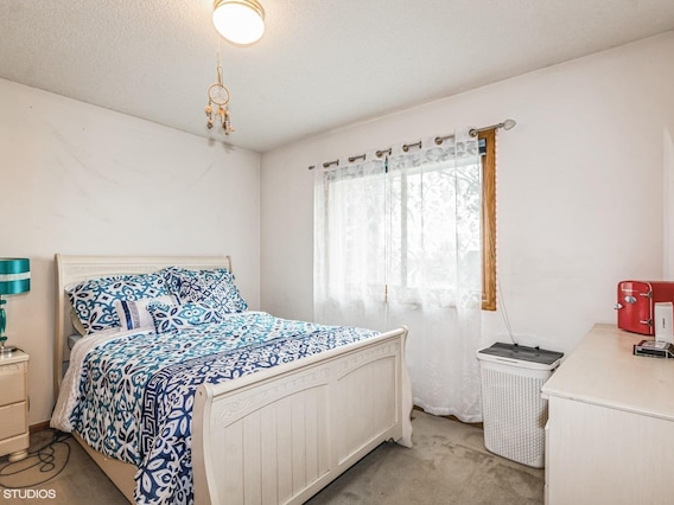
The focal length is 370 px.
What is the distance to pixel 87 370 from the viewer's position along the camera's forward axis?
7.42 feet

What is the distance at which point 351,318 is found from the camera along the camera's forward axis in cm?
339

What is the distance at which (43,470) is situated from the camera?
2.17 metres

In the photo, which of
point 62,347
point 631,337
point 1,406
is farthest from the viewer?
point 62,347

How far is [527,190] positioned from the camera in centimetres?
253

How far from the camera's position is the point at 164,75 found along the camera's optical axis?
2530 millimetres

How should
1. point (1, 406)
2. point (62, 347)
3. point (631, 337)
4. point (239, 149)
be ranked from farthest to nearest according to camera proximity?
point (239, 149) > point (62, 347) > point (1, 406) > point (631, 337)

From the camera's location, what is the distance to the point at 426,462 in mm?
2207

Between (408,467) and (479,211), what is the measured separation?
1.77 meters

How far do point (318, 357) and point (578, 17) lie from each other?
2.24 meters

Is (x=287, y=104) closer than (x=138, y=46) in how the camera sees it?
No

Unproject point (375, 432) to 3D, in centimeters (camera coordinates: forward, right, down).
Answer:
(217, 23, 107)

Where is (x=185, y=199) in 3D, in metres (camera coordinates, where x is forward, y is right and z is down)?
(3.64, -1.51, -0.53)

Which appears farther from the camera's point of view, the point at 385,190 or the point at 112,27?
the point at 385,190

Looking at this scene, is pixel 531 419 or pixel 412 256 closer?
pixel 531 419

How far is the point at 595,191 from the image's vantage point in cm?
227

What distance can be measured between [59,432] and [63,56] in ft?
8.47

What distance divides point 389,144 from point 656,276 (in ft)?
6.87

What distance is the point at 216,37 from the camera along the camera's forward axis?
2.09 meters

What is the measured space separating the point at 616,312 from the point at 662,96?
126 cm

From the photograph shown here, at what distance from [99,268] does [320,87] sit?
229cm

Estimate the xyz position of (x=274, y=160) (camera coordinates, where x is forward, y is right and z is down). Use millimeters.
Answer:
(4211, -717, -1061)

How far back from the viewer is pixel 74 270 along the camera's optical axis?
112 inches
